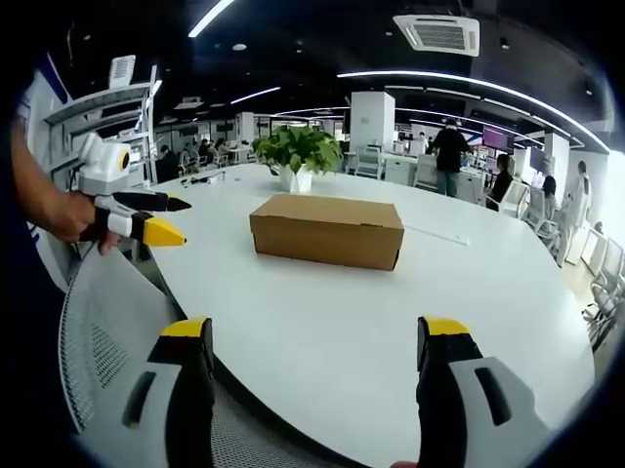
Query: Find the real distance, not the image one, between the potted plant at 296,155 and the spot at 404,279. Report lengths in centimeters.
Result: About 58.6 centimeters, straight-line.
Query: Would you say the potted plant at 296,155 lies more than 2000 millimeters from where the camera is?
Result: No.
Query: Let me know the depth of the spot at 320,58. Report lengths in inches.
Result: The camera is 122.9 inches from the spot at 320,58.
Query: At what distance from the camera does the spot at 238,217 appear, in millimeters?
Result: Looks like 630 millimeters.
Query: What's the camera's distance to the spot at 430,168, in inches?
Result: Looks like 108.9 inches.
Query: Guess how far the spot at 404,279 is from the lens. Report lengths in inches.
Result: Estimated at 14.0 inches.
